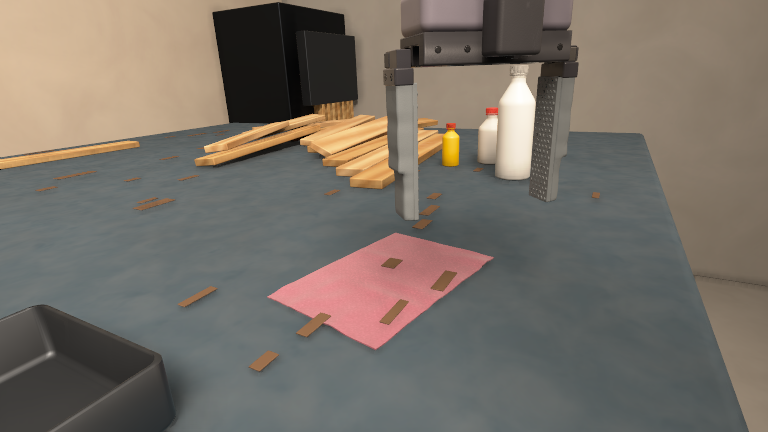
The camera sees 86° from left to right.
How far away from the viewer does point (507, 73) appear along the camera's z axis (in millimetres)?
2154

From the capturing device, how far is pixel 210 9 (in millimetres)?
2211

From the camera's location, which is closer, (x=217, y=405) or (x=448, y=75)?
(x=217, y=405)

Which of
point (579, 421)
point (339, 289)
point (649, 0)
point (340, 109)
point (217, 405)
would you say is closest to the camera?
point (579, 421)

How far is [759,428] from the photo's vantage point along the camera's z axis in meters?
1.173

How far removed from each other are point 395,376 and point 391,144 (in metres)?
0.172

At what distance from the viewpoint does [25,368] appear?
1.061ft

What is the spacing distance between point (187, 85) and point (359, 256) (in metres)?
2.050

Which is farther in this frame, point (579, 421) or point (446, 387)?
point (446, 387)

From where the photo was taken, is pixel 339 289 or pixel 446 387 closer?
pixel 446 387

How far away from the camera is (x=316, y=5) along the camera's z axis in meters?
2.556

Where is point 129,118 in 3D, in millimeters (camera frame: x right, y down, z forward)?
(-1180, -452, 1908)

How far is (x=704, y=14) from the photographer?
172.2 centimetres

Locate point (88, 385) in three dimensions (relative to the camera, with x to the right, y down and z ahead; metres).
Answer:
(-0.218, 0.125, 0.304)

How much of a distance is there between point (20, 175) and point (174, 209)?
675mm

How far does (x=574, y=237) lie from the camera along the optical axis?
0.544 m

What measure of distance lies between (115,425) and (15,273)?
404 millimetres

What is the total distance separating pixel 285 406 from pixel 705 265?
2.363m

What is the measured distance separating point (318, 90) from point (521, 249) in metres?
1.938

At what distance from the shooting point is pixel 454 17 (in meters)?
0.257

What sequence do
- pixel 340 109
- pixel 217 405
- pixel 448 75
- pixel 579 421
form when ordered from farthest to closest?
pixel 340 109, pixel 448 75, pixel 217 405, pixel 579 421

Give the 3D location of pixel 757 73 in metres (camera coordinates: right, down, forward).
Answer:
(1.543, -0.589, 1.700)

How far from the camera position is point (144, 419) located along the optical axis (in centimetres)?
25.0
